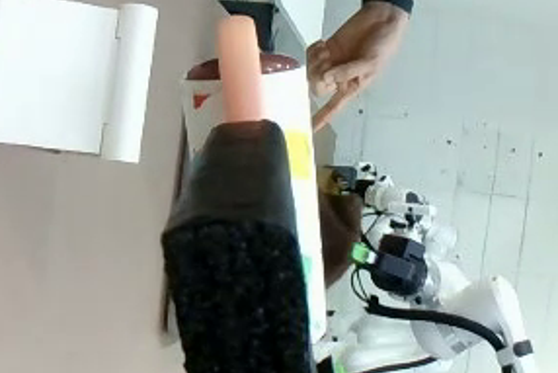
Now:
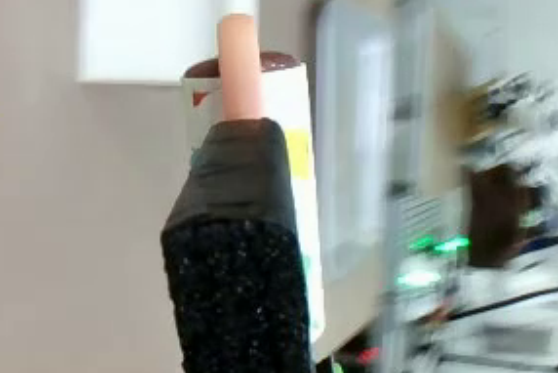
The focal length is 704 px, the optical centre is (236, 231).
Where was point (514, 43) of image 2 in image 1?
[377, 125]
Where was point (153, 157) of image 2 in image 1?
[37, 220]
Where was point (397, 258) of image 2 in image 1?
hidden
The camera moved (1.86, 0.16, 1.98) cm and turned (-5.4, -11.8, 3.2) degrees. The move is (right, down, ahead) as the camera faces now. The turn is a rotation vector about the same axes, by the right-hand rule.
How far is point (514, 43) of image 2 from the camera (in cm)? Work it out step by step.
In image 1: (377, 125)
Lens distortion: too large to triangulate
Estimated depth ≈ 379.0 cm
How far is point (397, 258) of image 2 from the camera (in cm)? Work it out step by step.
In image 1: hidden, so can't triangulate
Estimated depth ≈ 225.2 cm
